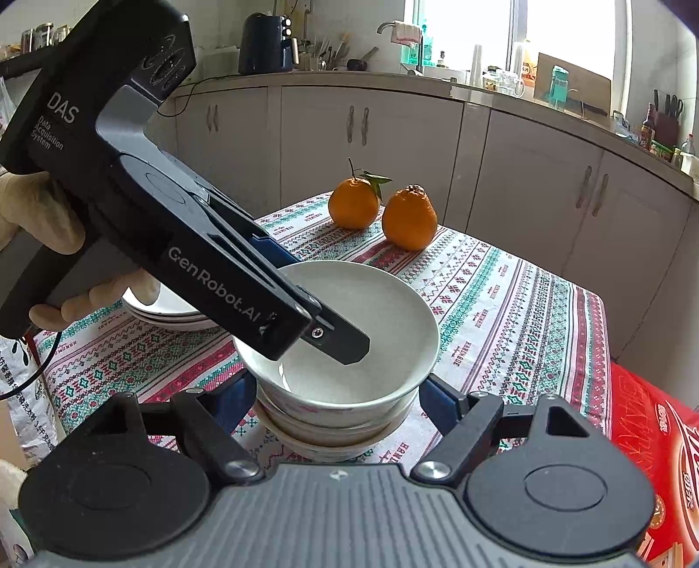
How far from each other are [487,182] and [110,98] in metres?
1.08

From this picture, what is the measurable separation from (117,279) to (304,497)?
137 mm

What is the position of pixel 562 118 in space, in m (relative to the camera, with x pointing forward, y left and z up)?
(0.667, -0.653, 0.529)

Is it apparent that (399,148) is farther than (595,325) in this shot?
Yes

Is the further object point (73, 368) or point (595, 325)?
point (595, 325)

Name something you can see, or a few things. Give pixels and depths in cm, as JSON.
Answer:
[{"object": "top bowl", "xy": [389, 331], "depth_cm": 18.4}]

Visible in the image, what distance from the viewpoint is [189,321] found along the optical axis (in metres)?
0.27

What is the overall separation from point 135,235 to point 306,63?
1.61 metres

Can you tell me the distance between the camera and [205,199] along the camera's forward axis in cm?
13.0

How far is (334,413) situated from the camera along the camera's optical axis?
0.417 feet

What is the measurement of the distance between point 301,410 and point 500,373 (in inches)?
9.17

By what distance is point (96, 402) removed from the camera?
0.719 ft

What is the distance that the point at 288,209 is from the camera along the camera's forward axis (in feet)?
1.85

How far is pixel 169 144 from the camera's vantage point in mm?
1607

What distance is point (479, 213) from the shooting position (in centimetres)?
100.5

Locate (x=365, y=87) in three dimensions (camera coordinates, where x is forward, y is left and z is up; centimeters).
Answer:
(96.9, -9.3, 74.7)

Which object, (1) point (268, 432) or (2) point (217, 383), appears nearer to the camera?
(1) point (268, 432)

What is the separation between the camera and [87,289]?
123 mm
